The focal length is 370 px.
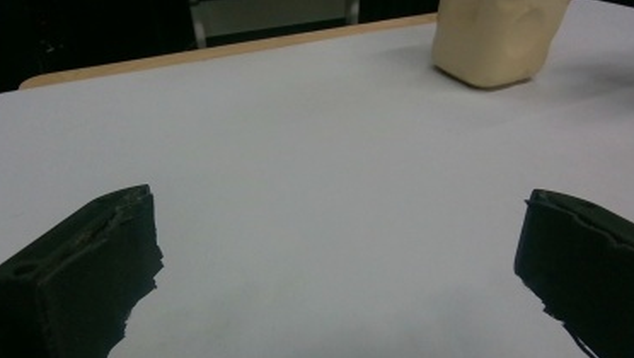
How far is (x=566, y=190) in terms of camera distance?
23.3 cm

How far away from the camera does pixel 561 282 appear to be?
0.078 metres

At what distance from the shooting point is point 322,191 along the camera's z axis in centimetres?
23.0

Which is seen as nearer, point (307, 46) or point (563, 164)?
point (563, 164)

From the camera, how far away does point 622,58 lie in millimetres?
404

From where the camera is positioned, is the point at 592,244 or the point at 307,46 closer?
the point at 592,244

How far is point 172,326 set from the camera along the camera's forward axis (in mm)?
158

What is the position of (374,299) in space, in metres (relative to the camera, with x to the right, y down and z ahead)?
(0.026, 0.056, 0.171)

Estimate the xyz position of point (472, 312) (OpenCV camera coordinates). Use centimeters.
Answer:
(7.0, 6.0, 16.6)

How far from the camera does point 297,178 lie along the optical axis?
242 millimetres

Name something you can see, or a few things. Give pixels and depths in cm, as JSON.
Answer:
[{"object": "cup", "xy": [500, 29], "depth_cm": 30.5}]

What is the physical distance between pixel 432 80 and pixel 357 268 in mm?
241

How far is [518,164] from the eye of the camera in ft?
0.834

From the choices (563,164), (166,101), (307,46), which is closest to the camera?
(563,164)

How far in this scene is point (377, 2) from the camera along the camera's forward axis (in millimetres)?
1902

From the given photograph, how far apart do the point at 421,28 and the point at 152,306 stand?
1.529ft

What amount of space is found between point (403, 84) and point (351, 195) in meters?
0.172

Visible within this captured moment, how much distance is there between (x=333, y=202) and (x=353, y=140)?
0.070 metres
